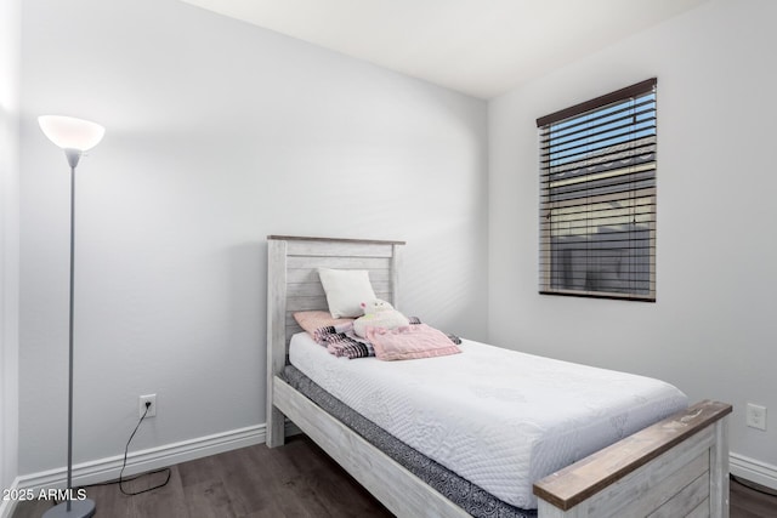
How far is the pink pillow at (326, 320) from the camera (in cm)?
244.5
